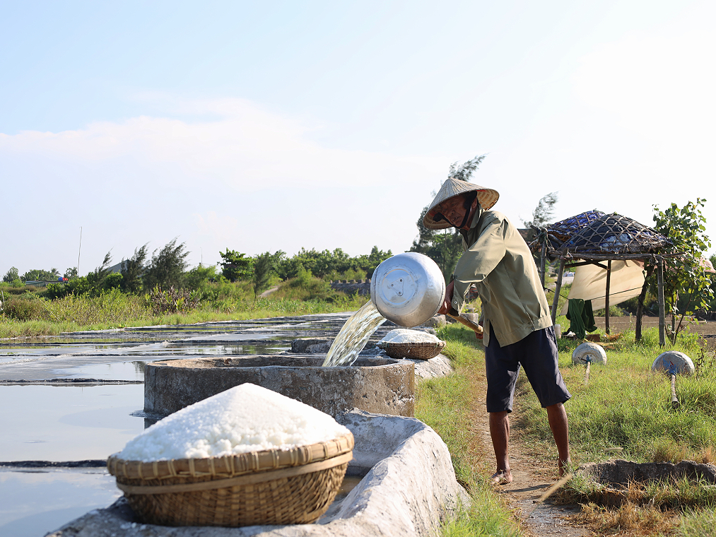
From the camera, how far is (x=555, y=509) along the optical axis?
3.16 metres

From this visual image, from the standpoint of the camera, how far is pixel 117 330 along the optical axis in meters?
14.4

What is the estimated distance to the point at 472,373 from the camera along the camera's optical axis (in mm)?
8087

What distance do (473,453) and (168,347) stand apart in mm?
7376

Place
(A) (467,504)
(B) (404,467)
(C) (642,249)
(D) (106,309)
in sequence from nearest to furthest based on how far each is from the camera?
(B) (404,467) < (A) (467,504) < (C) (642,249) < (D) (106,309)

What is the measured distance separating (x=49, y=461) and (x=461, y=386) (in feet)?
14.8

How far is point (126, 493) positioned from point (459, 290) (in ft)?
5.95

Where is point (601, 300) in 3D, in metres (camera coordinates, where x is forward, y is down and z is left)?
(15.63, 0.86, -6.50)

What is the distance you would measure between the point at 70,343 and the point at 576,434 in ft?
31.3

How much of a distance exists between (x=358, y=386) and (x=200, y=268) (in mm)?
30895

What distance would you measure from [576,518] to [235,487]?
2135 millimetres

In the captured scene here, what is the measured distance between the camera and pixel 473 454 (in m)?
3.96

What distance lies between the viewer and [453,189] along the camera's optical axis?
354cm

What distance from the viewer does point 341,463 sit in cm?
185

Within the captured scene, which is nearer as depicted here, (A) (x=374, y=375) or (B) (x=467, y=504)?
(B) (x=467, y=504)

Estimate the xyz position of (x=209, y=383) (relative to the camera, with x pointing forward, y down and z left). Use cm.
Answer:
(397, 76, 99)

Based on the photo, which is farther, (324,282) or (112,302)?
(324,282)

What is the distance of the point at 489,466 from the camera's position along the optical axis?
3.80 m

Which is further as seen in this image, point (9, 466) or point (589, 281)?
point (589, 281)

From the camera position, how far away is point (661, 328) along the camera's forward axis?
9.45m

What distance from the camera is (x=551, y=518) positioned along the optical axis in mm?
3032

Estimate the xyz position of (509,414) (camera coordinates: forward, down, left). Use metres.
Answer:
(5.77, 1.43, -1.48)

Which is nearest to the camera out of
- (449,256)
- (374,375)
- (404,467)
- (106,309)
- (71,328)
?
(404,467)
